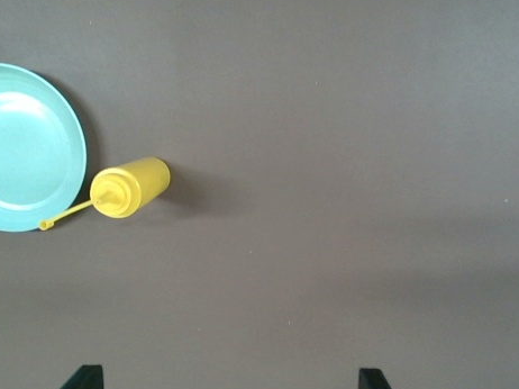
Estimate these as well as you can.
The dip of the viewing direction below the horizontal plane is 80°.
